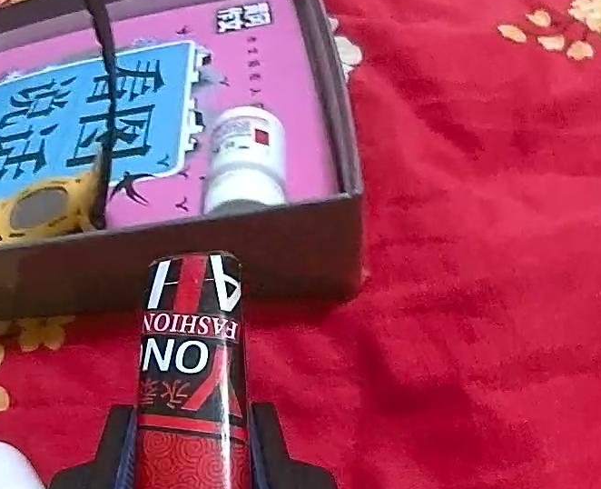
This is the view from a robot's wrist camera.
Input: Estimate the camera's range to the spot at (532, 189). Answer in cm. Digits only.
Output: 21
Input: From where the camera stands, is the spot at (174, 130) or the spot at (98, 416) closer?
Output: spot at (98, 416)
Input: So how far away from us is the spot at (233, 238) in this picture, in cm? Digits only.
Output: 16
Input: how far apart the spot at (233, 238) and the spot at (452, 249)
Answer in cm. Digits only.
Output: 7
